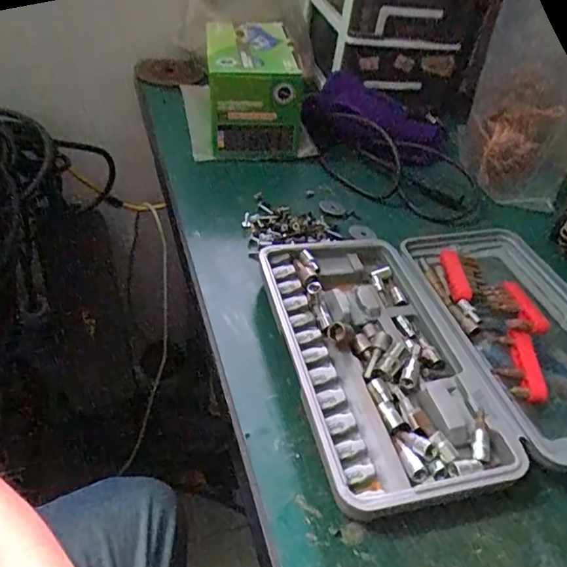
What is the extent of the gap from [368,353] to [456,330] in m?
0.078

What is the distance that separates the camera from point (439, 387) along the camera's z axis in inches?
14.47

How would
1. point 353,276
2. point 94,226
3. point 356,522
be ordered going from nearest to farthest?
1. point 356,522
2. point 353,276
3. point 94,226

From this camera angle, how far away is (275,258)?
17.77 inches

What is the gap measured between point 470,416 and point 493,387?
0.037 m

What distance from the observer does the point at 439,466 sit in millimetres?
329

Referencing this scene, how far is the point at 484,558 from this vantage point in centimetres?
31.0

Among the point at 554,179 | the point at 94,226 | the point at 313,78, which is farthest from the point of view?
the point at 94,226

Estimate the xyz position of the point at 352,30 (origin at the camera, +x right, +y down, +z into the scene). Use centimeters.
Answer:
(9.1, -33.2, 68.5)

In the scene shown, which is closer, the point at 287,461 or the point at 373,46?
the point at 287,461

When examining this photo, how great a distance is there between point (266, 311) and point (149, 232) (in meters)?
0.632

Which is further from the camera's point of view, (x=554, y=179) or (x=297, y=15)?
(x=297, y=15)

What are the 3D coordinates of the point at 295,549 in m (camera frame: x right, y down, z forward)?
(0.007, 0.153, 0.300)

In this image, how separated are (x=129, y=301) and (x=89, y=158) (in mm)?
493

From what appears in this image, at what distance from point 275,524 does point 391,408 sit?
0.357 ft

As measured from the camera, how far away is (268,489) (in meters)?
0.331

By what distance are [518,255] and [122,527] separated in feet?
1.595

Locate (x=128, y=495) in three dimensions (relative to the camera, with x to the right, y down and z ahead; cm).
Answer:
(-17.4, 23.7, 58.3)

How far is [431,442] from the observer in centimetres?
33.4

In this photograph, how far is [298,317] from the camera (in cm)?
40.7

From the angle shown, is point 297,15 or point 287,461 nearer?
point 287,461

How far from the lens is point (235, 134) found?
1.940ft

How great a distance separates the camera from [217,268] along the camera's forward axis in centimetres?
47.0
